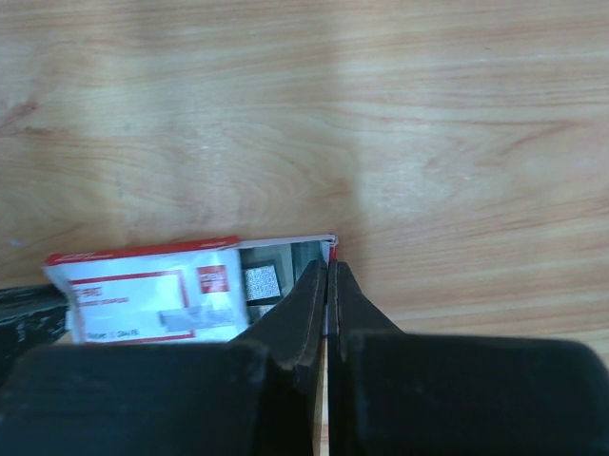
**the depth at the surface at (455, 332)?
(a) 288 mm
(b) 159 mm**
(b)

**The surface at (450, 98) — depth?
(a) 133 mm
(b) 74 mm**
(a)

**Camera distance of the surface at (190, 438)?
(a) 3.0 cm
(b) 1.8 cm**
(a)

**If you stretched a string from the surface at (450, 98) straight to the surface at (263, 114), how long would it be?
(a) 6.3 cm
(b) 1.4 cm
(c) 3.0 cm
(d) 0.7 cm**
(a)

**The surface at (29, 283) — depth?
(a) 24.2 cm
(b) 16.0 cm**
(b)

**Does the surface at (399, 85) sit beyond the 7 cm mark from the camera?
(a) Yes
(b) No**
(a)

